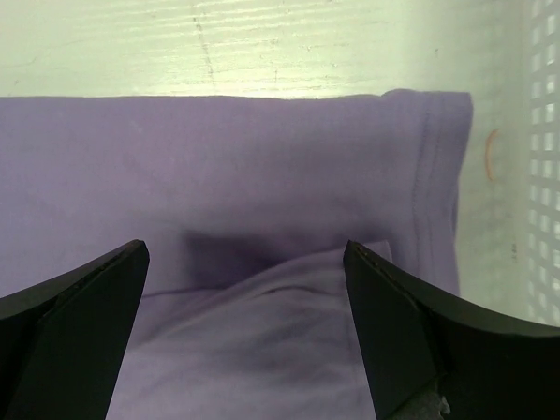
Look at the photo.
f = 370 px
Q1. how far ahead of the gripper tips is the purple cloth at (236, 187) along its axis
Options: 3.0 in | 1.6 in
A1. 1.6 in

